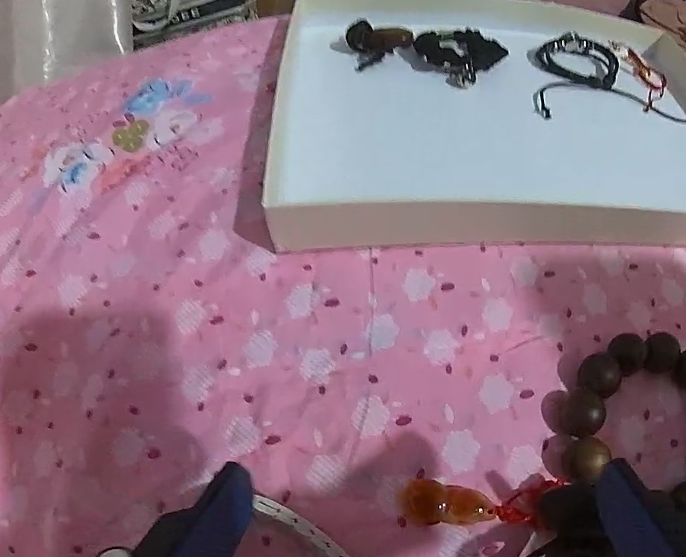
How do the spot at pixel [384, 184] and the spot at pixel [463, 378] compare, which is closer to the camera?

spot at pixel [463, 378]

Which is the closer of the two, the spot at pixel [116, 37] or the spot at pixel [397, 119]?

spot at pixel [397, 119]

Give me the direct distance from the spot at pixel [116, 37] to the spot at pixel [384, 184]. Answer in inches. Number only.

20.2

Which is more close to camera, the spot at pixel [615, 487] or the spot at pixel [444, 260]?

spot at pixel [615, 487]

